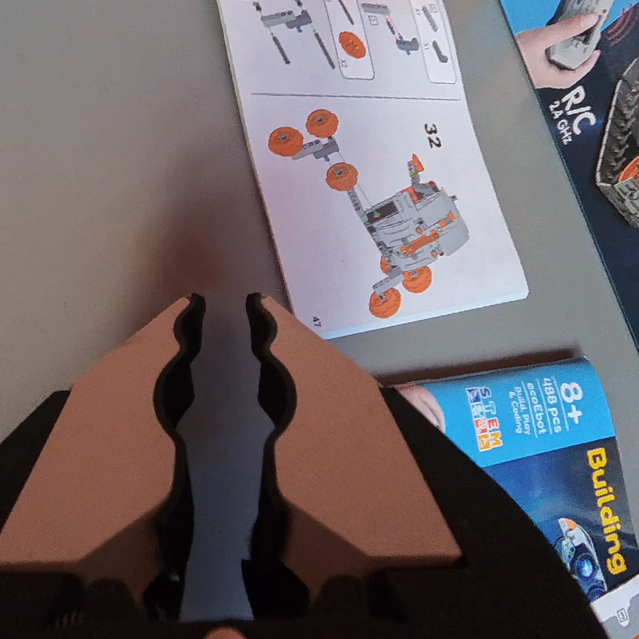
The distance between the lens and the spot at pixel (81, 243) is 14 cm.
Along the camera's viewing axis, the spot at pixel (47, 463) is 7 cm out.
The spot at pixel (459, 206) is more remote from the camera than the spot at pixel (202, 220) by 7 cm.
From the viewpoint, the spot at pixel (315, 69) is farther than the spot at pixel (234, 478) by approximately 6 cm.
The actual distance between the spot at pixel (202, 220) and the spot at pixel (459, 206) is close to 13 cm.
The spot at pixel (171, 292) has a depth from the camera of 15 cm.
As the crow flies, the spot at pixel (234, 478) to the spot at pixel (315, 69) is 17 cm.
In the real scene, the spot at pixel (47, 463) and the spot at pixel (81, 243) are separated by 9 cm, point to point.
